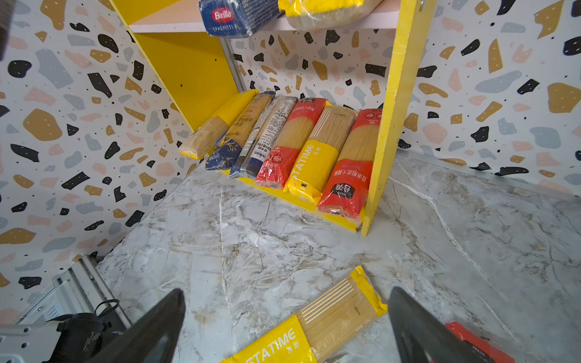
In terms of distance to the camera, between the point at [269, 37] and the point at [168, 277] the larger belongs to the point at [269, 37].
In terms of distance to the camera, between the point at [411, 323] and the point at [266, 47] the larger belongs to the point at [266, 47].
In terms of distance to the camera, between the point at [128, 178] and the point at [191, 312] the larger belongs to the point at [128, 178].
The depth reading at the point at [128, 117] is 59.3cm.
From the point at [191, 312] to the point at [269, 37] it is 73.1cm.
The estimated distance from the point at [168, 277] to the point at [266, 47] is 69.1cm.
